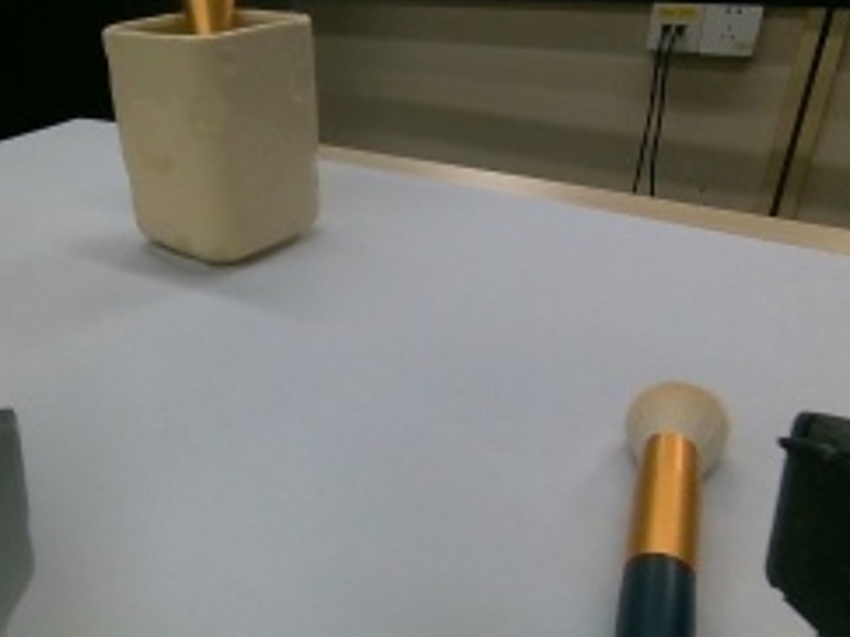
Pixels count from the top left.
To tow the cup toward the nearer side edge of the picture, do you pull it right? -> no
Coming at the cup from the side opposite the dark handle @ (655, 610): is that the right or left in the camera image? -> left
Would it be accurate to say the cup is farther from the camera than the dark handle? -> yes
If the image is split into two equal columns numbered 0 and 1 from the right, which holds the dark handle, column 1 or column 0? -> column 0
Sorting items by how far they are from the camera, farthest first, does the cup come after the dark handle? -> no
